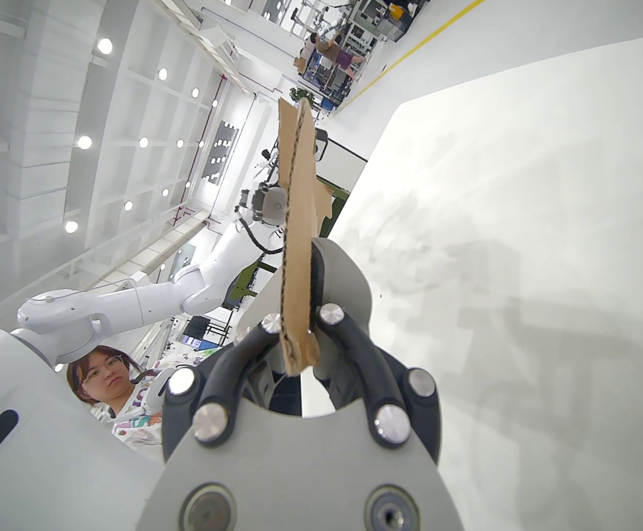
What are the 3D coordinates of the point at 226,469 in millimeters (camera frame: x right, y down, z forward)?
(-21, 45, 52)

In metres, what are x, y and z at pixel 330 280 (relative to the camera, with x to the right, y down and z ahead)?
(0.003, 0.005, 0.100)

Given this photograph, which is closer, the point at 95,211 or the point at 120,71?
the point at 120,71

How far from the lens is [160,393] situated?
30.88 inches

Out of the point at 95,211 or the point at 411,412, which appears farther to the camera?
the point at 95,211

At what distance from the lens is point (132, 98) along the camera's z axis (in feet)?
12.001

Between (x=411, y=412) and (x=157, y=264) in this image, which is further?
(x=157, y=264)

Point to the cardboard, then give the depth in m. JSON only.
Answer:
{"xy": [295, 199], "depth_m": 0.087}

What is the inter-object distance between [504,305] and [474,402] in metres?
0.079

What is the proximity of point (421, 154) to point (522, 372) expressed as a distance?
0.332 m

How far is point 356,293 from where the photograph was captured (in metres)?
0.101

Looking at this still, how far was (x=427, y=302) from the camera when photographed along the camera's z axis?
267 millimetres

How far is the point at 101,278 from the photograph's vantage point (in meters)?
4.262

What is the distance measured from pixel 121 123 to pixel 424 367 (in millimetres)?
5566

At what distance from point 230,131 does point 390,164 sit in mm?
6203

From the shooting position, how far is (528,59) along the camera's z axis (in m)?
0.887

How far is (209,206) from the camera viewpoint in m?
6.143

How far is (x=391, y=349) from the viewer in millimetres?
295
